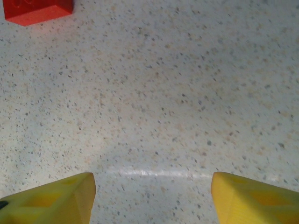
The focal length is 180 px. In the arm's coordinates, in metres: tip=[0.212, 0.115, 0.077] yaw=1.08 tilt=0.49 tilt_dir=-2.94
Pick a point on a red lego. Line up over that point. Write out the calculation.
Red lego: at (37, 10)
Where the gripper would land: (178, 147)
Gap right in the image ≈ -0.120 m
Gap up in the image ≈ 0.122 m
Image right, in the arm's axes = (cos(yaw), sin(yaw)) = (cos(1.08), sin(1.08)) = (0.471, 0.882)
Image up, in the arm's axes = (-sin(yaw), cos(yaw)) = (-0.882, 0.471)
Move = gap right × image right + gap up × image up = -0.120 × (0.471, 0.882) + 0.122 × (-0.882, 0.471) = (-0.164, -0.048) m
Target = tip + move = (0.212, 0.115) + (-0.164, -0.048) = (0.048, 0.067) m
Distance to move = √((-0.164)² + (-0.048)²) = 0.171 m
Lined up before moving (within 0.02 m)? 0.171 ≥ 0.02, so no
